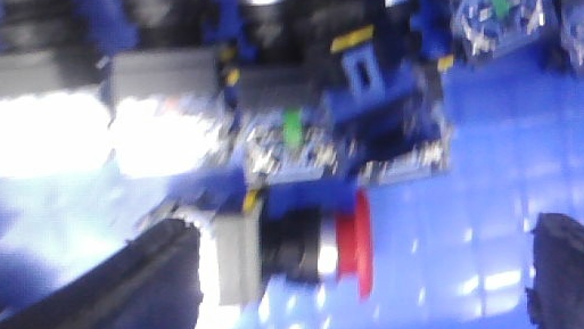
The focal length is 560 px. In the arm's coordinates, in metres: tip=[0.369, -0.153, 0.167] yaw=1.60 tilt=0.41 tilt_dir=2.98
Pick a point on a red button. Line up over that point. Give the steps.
Red button: at (310, 246)
Going straight down, the gripper lands at: (335, 236)
Gap right in the image ≈ -0.009 m
Gap up in the image ≈ -0.004 m
Image right, in the arm's axes = (cos(yaw), sin(yaw)) = (cos(1.60), sin(1.60)) = (-0.029, 1.000)
Image up, in the arm's axes = (-sin(yaw), cos(yaw)) = (-1.000, -0.029)
Move = gap right * image right + gap up * image up = -0.009 * (-0.029, 1.000) + (-0.004) * (-1.000, -0.029) = (0.004, -0.009) m
Target = tip + move = (0.369, -0.153) + (0.004, -0.009) = (0.373, -0.162) m
Length of the move = sqrt(0.004^2 + (-0.009)^2) = 0.010 m
Lined up already (within 0.02 m)? 0.010 < 0.02, so yes
